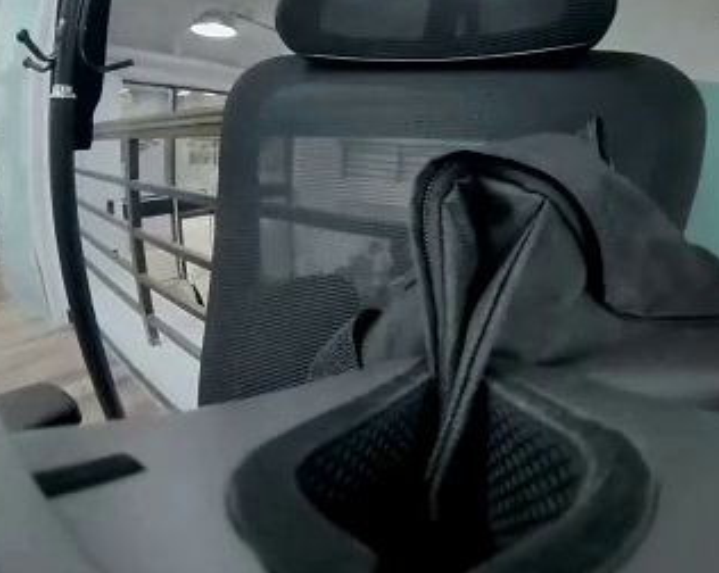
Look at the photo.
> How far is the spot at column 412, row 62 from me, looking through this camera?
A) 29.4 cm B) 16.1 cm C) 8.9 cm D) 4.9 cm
A
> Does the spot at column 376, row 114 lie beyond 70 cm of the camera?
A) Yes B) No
B
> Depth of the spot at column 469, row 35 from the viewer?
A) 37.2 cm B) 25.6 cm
B
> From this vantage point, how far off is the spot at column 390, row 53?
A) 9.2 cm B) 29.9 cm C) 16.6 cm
B
